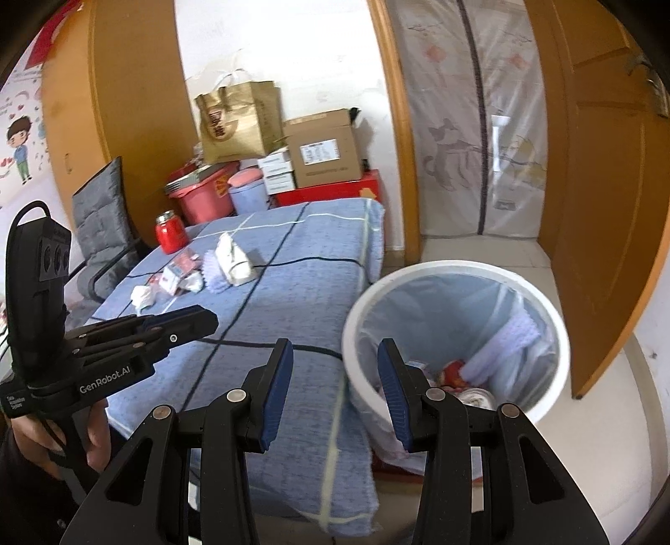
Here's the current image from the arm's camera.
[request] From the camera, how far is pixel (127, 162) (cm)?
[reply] 67.1 centimetres
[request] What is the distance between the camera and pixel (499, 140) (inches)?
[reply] 37.1 inches
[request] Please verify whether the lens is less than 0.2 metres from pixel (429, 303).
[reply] No
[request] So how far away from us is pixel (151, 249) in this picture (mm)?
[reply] 706 millimetres
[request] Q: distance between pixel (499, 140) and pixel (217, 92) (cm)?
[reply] 126.2 centimetres
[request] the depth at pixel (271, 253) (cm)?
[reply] 44.0 centimetres
